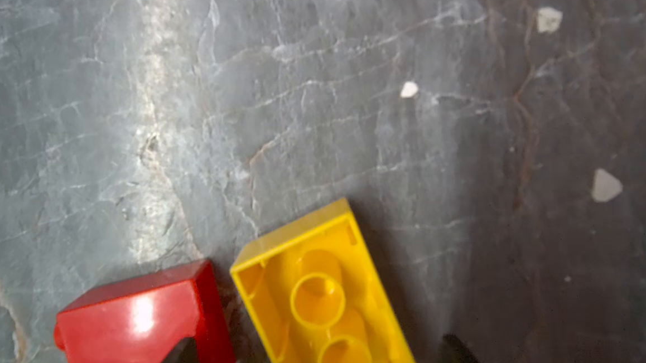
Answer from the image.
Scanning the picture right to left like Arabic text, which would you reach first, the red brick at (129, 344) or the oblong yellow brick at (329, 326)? the oblong yellow brick
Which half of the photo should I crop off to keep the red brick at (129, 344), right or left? right
